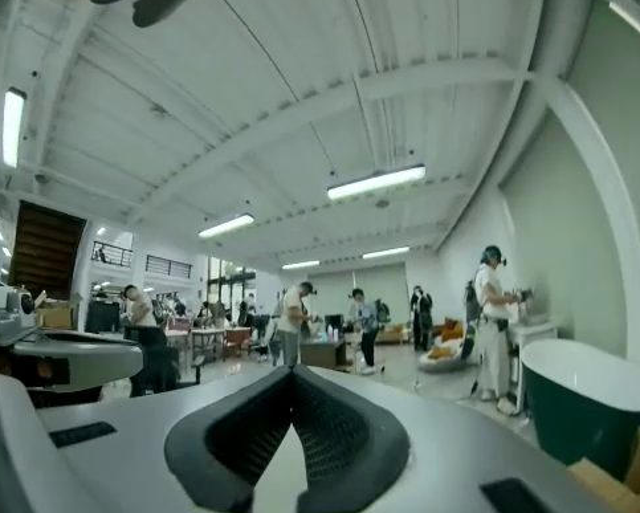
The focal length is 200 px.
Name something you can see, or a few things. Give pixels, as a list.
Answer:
- dark tub (596, 406)

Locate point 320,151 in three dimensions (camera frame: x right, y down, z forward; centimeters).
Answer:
(2.2, -123.7, 225.1)

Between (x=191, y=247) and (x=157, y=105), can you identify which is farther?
(x=191, y=247)

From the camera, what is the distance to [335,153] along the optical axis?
2299 mm

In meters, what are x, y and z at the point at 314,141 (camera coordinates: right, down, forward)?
(-0.033, -1.282, 2.086)

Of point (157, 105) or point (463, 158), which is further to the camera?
point (463, 158)

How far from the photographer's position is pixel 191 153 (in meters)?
1.91

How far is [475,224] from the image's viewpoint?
324.0 cm

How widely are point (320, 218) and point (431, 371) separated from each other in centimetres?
329.2

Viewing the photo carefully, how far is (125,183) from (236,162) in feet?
5.66

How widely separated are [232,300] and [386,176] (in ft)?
14.33

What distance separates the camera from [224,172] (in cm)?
234.0

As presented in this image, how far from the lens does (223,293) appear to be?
4.71 metres

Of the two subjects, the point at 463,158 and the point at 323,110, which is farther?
the point at 463,158

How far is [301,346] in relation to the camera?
2.41 meters

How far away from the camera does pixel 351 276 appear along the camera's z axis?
5.24 m

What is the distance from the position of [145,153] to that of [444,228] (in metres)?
5.55

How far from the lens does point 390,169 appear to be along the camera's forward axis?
2.66 m
